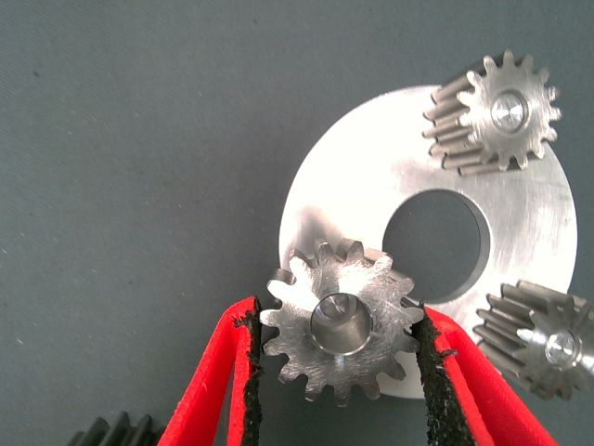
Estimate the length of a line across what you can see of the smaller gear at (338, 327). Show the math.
Actual size: about 3.7 cm
Edge pixels: (328, 384), (355, 242)
Size in the image = sqrt((355 - 328)^2 + (384 - 242)^2) = 145 px
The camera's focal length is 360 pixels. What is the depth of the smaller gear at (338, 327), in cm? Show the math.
Depth = focal length * actual size / size in the image = 360 * 3.7 / 145 = 9.2 cm
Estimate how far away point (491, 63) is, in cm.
12.8
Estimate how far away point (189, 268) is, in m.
0.15
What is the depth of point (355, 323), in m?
0.09
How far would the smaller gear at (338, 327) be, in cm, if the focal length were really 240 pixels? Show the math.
Depth = focal length * actual size / size in the image = 240 * 3.7 / 145 = 6.1 cm
